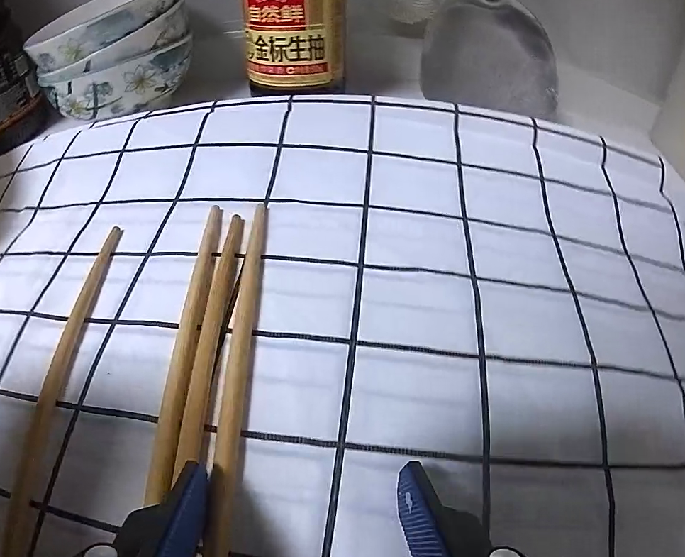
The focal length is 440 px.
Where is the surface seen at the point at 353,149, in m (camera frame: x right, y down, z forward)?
(0.007, -0.069, 0.226)

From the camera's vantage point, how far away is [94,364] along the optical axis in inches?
5.61

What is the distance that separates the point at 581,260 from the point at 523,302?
5.0 centimetres

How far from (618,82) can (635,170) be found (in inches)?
6.32

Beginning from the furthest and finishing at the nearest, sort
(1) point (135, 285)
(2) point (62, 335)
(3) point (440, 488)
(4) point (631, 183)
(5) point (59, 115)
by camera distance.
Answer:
(5) point (59, 115), (4) point (631, 183), (1) point (135, 285), (2) point (62, 335), (3) point (440, 488)

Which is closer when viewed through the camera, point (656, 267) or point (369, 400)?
point (369, 400)

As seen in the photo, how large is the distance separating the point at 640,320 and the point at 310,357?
149 mm

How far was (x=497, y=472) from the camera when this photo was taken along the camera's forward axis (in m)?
0.12

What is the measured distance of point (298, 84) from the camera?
0.26m

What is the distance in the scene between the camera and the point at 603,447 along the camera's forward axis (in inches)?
4.94

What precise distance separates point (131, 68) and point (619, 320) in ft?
0.99

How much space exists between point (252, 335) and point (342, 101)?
15.6cm

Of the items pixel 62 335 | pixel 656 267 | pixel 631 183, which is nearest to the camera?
pixel 62 335

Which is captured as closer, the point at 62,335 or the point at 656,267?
the point at 62,335

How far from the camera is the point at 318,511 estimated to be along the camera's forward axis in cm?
11.1

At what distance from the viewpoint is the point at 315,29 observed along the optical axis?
237 mm

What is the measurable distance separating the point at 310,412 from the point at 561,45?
0.36 meters

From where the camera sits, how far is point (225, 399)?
0.432ft

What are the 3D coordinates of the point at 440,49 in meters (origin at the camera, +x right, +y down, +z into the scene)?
(0.063, -0.147, 0.245)

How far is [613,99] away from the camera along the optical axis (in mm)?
323

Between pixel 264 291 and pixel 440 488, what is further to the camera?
pixel 264 291

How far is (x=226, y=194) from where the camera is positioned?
8.34 inches

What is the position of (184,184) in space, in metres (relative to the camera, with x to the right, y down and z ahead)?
(-0.081, -0.052, 0.216)
